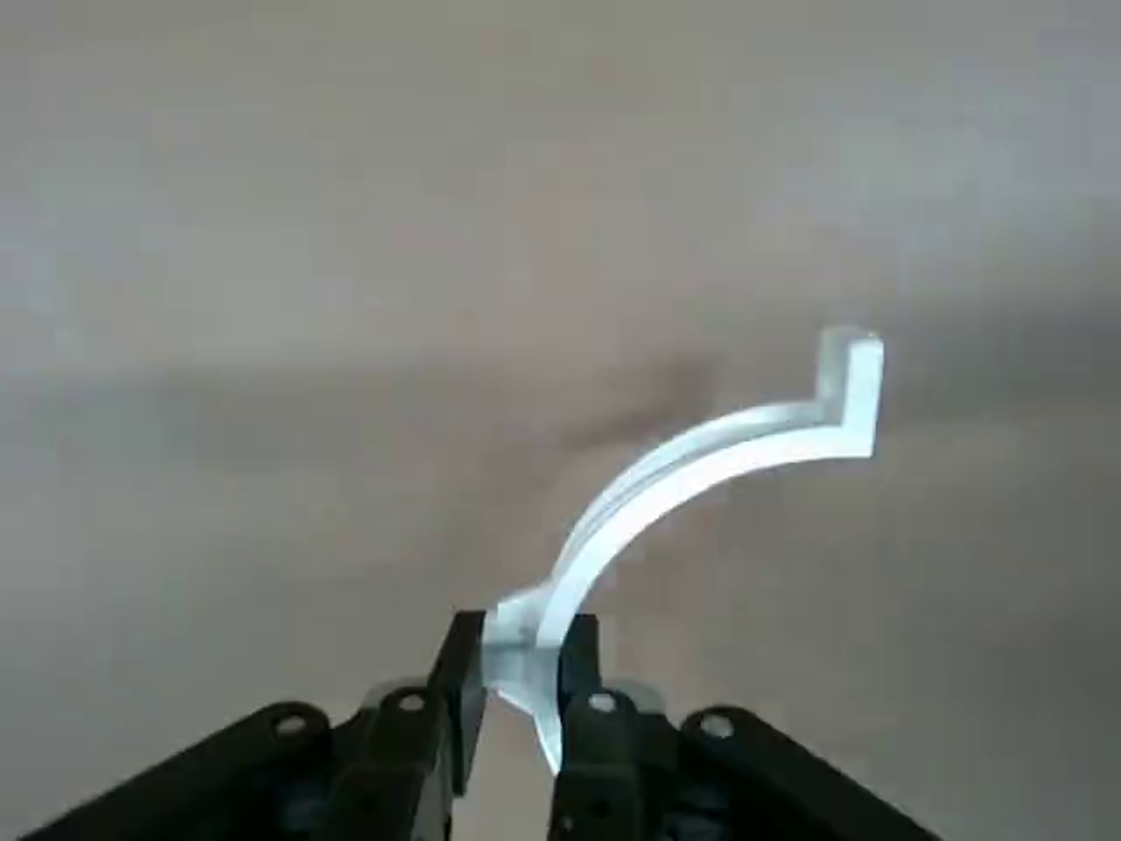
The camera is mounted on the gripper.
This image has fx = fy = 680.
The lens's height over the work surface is twenty centimetres.
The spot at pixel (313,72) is zero centimetres above the work surface.
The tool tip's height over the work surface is five centimetres.
